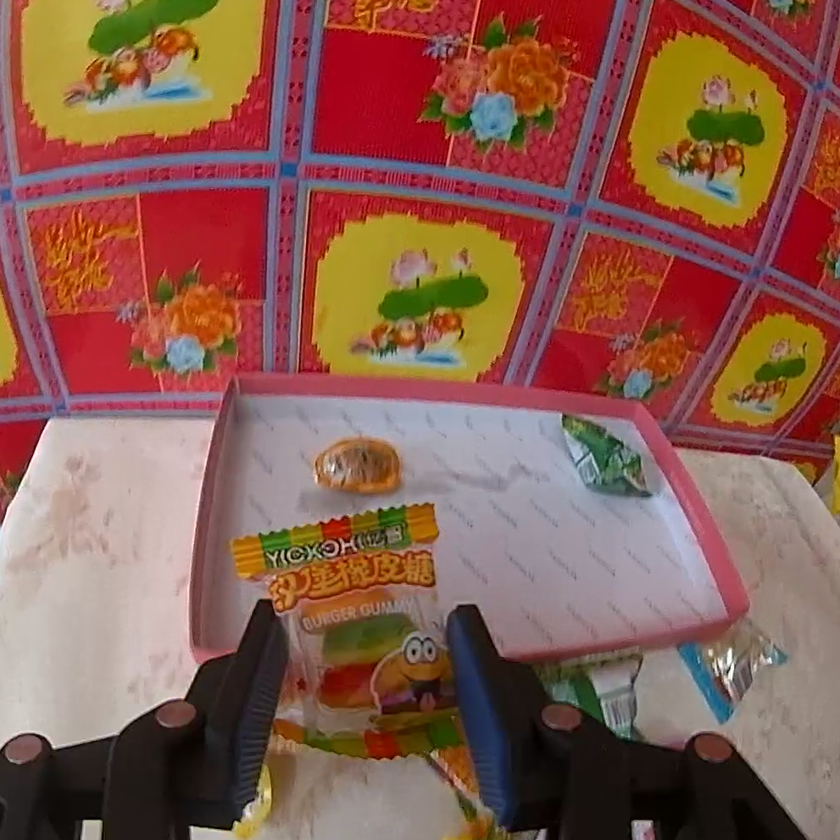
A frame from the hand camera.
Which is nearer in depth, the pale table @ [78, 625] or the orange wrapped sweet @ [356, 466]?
pale table
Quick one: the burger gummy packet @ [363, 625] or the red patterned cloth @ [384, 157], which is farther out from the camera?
red patterned cloth
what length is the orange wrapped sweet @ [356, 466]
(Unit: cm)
4.8
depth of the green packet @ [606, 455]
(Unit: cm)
28.9
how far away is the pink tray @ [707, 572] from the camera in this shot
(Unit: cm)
25.6
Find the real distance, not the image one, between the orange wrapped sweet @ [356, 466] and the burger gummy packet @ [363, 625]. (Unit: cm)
16.3
